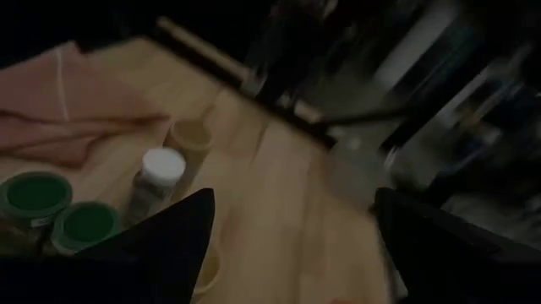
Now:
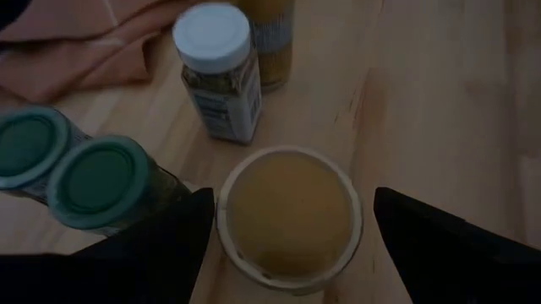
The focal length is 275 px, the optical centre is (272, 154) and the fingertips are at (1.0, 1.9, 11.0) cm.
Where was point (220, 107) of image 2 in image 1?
[147, 203]
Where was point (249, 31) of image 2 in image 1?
[184, 170]
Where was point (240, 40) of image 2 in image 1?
[179, 173]
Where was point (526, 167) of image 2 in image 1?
[303, 281]
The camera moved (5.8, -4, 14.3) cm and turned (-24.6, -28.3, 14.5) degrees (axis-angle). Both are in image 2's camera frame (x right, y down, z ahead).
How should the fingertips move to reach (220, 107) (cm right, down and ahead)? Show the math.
Same point in image 1: (147, 203)
Lens distortion: small
With the camera's turn undone = (147, 203) rotated by (24.6, 28.3, -14.5) degrees = (291, 94)
Shift in x = 291 - 220 = 71 px
Pixels from centre = 291 - 272 = 19 px
Depth = (focal length * move right - pixels from centre * move ahead) / shift = (275 * 5.8 - 19 * 14.3) / 71 = (1595 - 271.7) / 71 = 1323.3 / 71 = 18.6 cm
Right of the camera = (x - centre x) * depth / focal length = (220 - 272) * 18.6 / 275 = -3.5 cm
Down from the camera = (y - centre y) * depth / focal length = (107 - 154) * 18.6 / 275 = -3.2 cm
From the fingertips = (right, down, depth) - fingertips = (-3.5, -3.2, 18.6) - (1.0, 1.9, 11.0) = (-4.5, -5.1, 7.6) cm
Is that point where the fingertips would close? no
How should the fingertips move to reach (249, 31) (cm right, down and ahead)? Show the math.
Same point in image 1: (184, 170)
Lens distortion: small
With the camera's turn undone = (184, 170) rotated by (24.6, 28.3, -14.5) degrees = (314, 52)
Shift in x = 314 - 249 = 65 px
Pixels from centre = 314 - 272 = 42 px
Depth = (focal length * move right - pixels from centre * move ahead) / shift = (275 * 5.8 - 42 * 14.3) / 65 = (1595 - 600.6) / 65 = 994.4 / 65 = 15.3 cm
Right of the camera = (x - centre x) * depth / focal length = (249 - 272) * 15.3 / 275 = -1.3 cm
Down from the camera = (y - centre y) * depth / focal length = (31 - 154) * 15.3 / 275 = -6.8 cm
From the fingertips = (right, down, depth) - fingertips = (-1.3, -6.8, 15.3) - (1.0, 1.9, 11.0) = (-2.3, -8.7, 4.3) cm
Is that point where the fingertips would close? no
